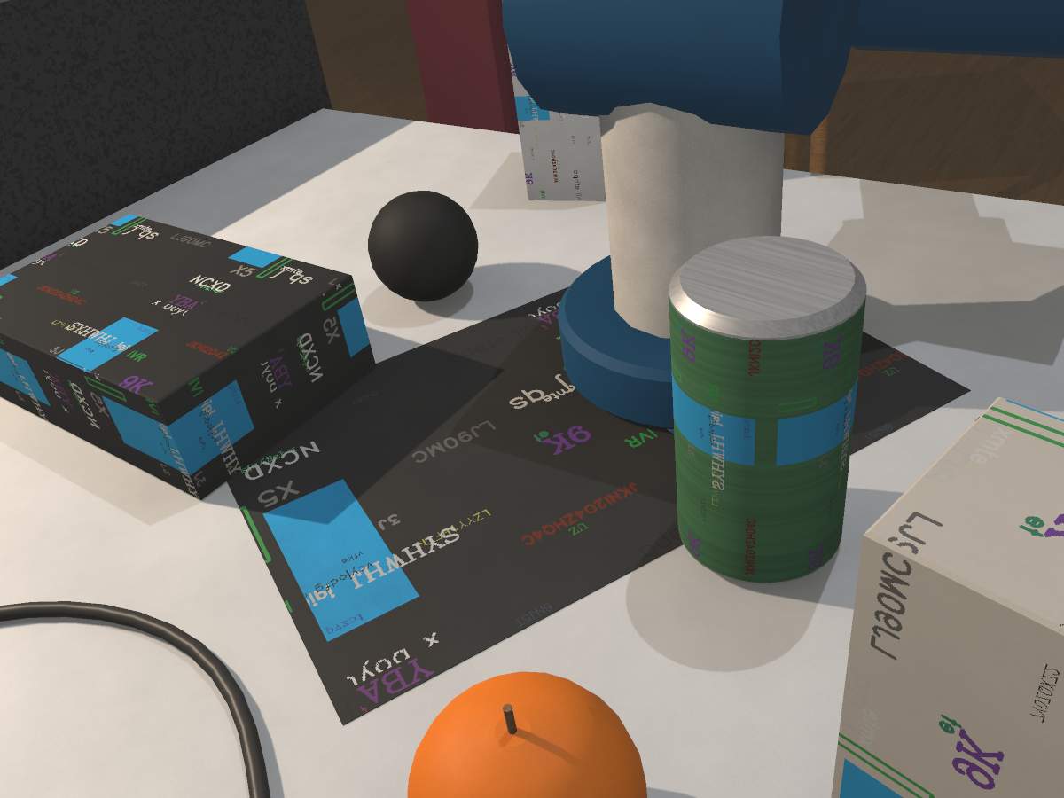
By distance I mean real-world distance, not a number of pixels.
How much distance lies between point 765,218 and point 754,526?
0.15 m

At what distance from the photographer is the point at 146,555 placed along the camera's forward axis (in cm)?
42.6

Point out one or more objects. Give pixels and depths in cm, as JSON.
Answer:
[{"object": "box", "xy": [177, 347], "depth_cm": 45.4}, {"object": "can", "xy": [764, 403], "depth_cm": 31.2}]

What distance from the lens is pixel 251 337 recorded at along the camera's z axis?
453mm

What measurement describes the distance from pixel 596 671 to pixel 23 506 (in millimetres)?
306

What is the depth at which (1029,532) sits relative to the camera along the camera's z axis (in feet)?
0.55

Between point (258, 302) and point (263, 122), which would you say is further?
point (263, 122)

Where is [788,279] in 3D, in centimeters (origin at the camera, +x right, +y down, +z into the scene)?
(8.7, -4.0, 31.6)

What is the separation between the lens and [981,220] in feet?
1.90

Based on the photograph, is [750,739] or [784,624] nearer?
[750,739]

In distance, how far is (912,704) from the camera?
7.26 inches

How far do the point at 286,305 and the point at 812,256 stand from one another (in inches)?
10.50

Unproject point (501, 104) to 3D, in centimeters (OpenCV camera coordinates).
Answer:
(-7.3, -70.3, 223.2)

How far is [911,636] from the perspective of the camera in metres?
0.17

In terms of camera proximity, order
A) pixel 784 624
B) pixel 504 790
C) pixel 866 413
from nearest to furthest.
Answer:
1. pixel 504 790
2. pixel 784 624
3. pixel 866 413

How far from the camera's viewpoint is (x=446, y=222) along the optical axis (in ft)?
1.78

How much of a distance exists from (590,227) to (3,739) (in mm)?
446

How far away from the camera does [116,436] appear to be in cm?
47.2
